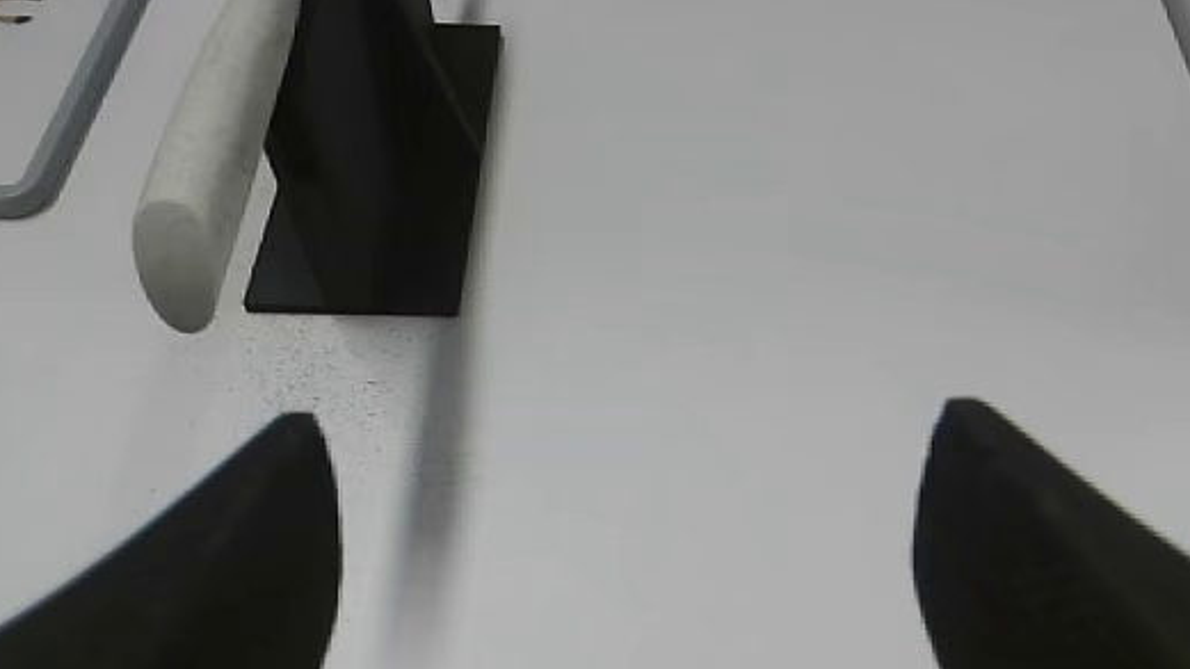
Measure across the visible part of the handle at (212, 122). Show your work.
Physical span ≈ 2.2 cm
Edges: (175, 111), (263, 137)
Span in pixels = sqrt((263 - 175)^2 + (137 - 111)^2) = 92 px
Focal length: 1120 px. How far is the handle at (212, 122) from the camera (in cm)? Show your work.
Depth = focal length * physical span / span in pixels = 1120 * 2.2 / 92 = 26.8 cm
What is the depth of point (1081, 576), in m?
0.085
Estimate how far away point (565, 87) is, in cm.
48.7
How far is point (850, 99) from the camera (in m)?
0.486
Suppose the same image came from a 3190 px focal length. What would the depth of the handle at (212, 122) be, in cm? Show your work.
Depth = focal length * physical span / span in pixels = 3190 * 2.2 / 92 = 76.3 cm
